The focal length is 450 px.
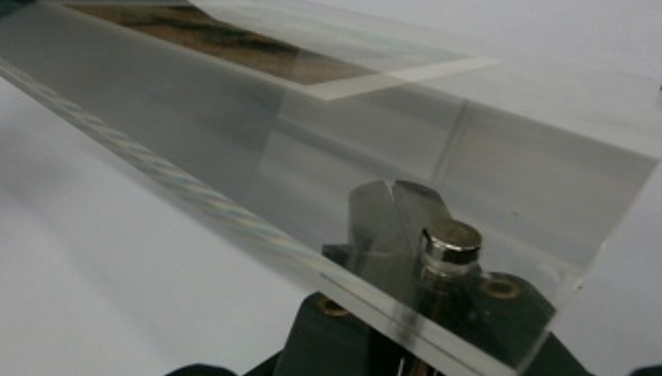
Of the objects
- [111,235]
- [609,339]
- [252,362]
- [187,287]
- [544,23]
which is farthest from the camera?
[544,23]

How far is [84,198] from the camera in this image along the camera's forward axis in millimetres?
259

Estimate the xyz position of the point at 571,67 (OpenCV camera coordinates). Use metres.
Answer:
(0.132, -0.066, 0.244)

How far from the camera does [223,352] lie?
0.576 feet

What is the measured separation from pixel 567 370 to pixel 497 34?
0.269m

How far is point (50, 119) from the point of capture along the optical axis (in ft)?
1.079

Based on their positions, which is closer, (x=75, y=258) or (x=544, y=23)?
(x=75, y=258)

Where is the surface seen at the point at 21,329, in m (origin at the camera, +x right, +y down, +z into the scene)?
(-0.139, 0.064, 0.205)

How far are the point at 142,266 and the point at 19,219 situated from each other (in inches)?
3.88

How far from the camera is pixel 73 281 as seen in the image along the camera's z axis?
21.8 cm

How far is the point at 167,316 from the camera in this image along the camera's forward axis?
0.193 metres

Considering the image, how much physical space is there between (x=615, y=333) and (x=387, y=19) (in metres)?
0.253

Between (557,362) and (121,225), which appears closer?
(557,362)

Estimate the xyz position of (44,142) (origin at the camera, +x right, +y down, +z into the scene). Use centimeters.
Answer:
(-19.1, -3.0, 30.9)

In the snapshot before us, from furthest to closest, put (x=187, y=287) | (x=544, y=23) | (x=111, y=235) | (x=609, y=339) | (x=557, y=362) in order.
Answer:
(x=544, y=23), (x=111, y=235), (x=187, y=287), (x=609, y=339), (x=557, y=362)

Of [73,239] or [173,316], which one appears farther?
[73,239]

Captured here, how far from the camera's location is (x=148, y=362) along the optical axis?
0.589ft

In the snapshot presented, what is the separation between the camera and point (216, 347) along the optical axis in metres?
0.178

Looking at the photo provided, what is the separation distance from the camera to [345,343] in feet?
0.213

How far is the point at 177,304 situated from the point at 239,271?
30 mm

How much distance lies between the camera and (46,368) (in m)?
0.188

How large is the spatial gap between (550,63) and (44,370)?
290 millimetres

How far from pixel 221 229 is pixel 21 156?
0.575 feet
